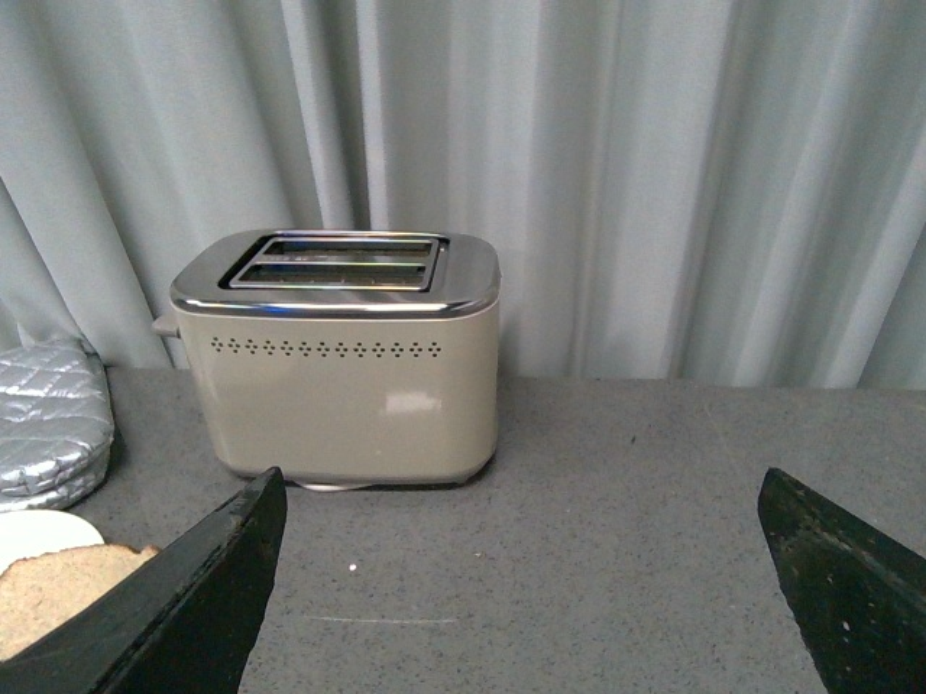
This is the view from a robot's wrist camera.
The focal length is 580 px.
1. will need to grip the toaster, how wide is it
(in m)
That'd be about 0.236 m.
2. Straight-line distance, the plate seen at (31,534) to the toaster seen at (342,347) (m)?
Approximately 0.292 m.
